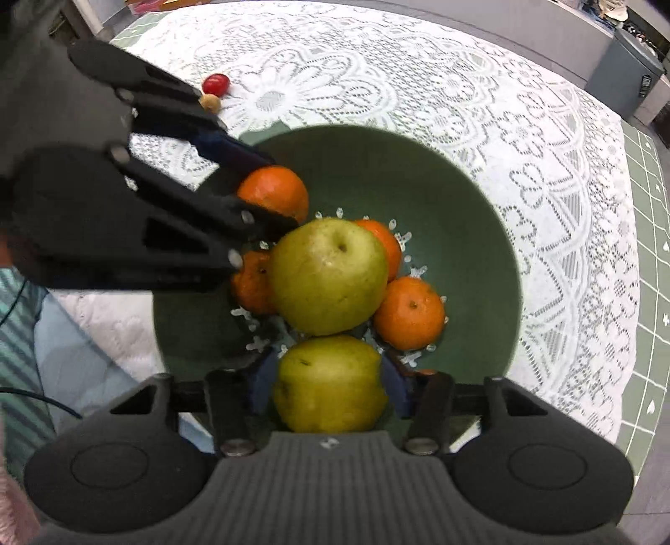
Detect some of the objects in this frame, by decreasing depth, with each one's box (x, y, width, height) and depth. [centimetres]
1. red cherry tomato: [202, 74, 28, 23], 29.1 cm
2. brown nut: [199, 94, 22, 20], 28.5 cm
3. white lace tablecloth: [57, 2, 582, 439], 25.7 cm
4. green bowl: [154, 125, 367, 258], 18.2 cm

